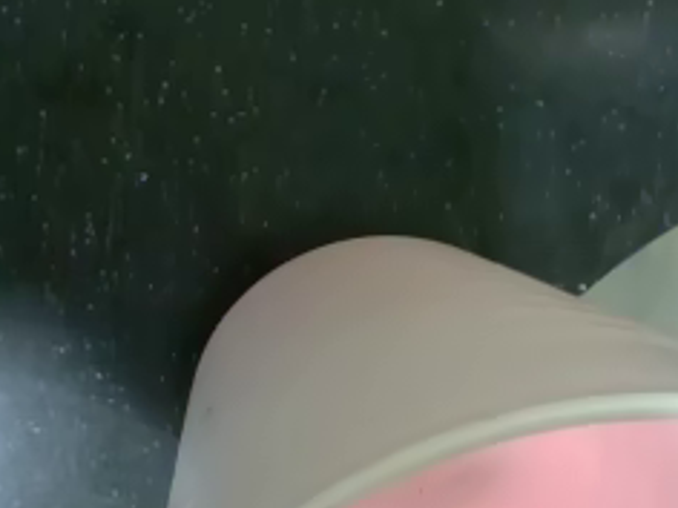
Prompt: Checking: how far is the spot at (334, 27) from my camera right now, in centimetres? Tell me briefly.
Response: The spot at (334, 27) is at a depth of 14.6 centimetres.

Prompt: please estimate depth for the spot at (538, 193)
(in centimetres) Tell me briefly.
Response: In this image, the depth of the spot at (538, 193) is roughly 17.0 centimetres.

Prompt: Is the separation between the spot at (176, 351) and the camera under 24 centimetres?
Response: yes

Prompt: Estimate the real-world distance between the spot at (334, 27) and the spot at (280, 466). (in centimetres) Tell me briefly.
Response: The distance from the spot at (334, 27) to the spot at (280, 466) is 8.2 centimetres.

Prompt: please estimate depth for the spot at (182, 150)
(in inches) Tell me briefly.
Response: Relative to the camera, the spot at (182, 150) sits at a depth of 5.5 inches.

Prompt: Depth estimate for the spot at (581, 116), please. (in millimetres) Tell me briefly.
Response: The z-distance from the camera to the spot at (581, 116) is 169 millimetres.

